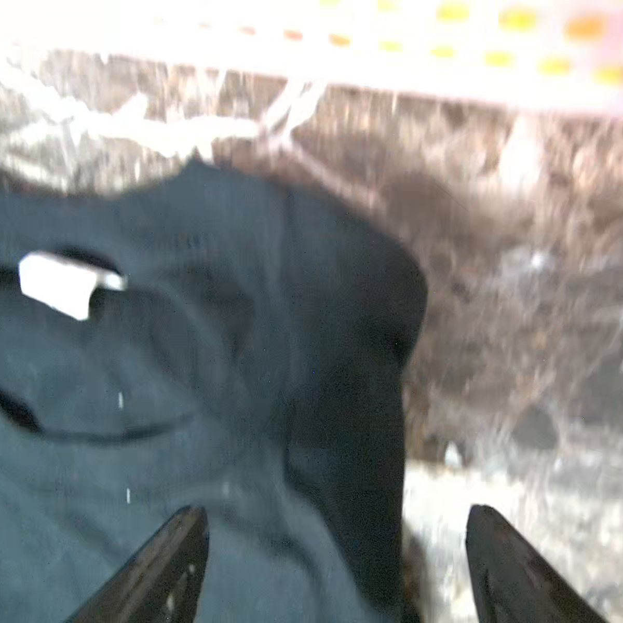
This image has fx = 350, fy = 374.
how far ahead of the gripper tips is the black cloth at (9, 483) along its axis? Roughly 35 mm.
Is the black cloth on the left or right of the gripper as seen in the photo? For the black cloth, it's left.
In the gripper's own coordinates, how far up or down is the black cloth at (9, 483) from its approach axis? You'd move 30 mm down.
